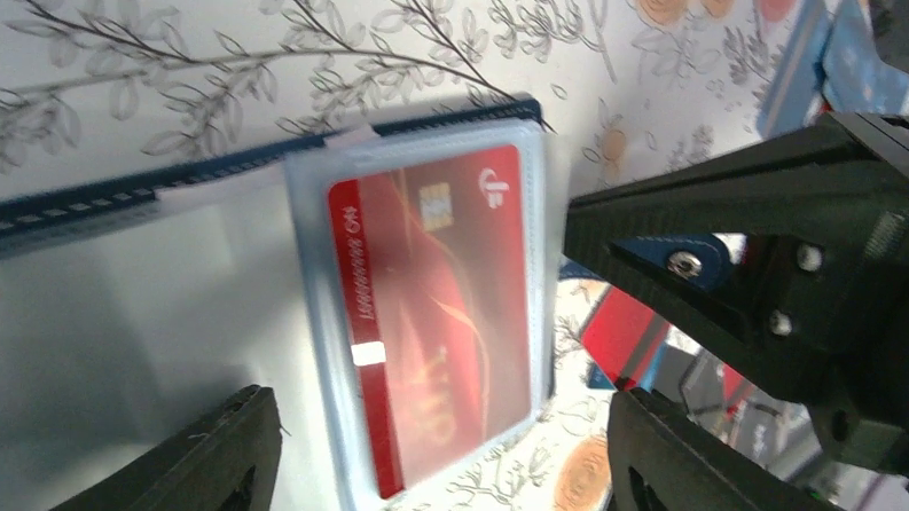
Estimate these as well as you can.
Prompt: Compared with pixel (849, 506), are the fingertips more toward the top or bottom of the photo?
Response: The fingertips are closer to the top edge than pixel (849, 506).

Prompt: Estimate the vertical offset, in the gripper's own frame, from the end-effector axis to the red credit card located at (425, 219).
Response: Shift 2.5 centimeters up.

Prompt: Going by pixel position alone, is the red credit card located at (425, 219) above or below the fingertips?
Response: The red credit card located at (425, 219) appears above the fingertips in the 2D image.

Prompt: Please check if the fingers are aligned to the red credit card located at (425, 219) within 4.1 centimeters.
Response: yes

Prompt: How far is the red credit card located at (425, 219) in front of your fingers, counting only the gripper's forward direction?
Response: 3.7 centimeters in the pointing direction.

